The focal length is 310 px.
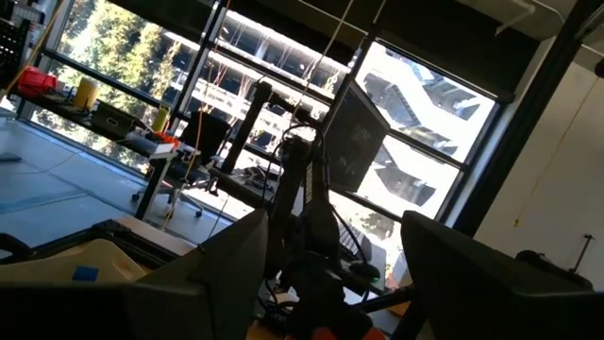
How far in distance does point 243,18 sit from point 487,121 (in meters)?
2.951

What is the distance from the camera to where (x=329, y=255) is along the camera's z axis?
51.9cm

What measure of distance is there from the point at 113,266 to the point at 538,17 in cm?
378.3

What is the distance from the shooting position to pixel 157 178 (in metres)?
2.251

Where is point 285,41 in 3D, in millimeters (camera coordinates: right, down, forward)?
(-212, -1441, 3325)

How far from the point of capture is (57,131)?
11.217ft

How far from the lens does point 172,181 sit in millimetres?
2702

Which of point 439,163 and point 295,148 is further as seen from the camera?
point 439,163

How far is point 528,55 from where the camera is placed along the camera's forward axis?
3101 millimetres

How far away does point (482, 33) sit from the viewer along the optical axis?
3102 millimetres

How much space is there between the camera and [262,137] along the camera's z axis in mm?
3246

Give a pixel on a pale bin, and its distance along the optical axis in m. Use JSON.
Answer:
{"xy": [66, 269], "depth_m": 0.519}

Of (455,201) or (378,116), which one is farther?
(455,201)

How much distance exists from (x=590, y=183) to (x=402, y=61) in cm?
216.1

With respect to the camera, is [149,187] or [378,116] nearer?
[378,116]

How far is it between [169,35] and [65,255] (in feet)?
11.337

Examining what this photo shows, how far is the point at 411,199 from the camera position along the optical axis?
3.575m

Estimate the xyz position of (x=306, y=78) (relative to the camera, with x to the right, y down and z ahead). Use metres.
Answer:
(0.015, -1.031, 3.344)
